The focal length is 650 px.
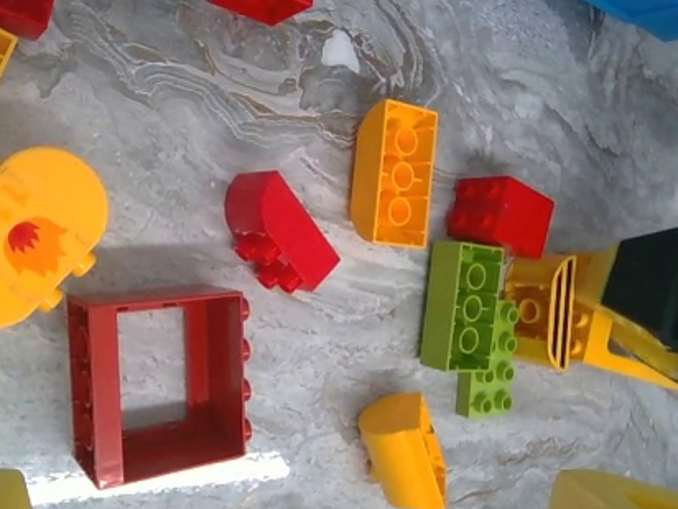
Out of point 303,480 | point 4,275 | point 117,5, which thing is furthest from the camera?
point 303,480

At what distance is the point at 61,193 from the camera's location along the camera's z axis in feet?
0.65

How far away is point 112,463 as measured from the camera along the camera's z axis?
212 mm

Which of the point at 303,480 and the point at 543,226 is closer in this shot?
the point at 303,480

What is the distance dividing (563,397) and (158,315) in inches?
10.72

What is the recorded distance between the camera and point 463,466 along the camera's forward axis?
363 mm

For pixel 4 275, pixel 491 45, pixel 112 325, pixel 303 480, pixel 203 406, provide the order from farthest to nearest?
pixel 491 45
pixel 303 480
pixel 203 406
pixel 112 325
pixel 4 275

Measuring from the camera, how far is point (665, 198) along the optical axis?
18.43 inches

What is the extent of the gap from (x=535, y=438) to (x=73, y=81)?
326mm

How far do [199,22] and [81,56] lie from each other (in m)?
0.05

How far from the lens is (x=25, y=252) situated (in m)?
0.19

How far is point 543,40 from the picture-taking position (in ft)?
1.25

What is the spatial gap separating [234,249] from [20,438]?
0.11m

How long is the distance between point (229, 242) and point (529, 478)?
0.25 metres

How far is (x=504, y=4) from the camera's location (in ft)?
1.19

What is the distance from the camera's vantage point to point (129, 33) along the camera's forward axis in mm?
240

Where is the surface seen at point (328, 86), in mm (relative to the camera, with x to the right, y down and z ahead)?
(-5, -76, 296)

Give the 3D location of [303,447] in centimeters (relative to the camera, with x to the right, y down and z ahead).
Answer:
(-1.7, 8.9, 29.8)

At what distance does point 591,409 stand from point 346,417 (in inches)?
7.89

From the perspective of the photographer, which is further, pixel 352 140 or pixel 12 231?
pixel 352 140

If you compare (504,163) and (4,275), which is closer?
(4,275)

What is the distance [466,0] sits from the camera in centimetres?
34.4

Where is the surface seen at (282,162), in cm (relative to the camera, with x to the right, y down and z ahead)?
(-2.5, -4.0, 28.3)
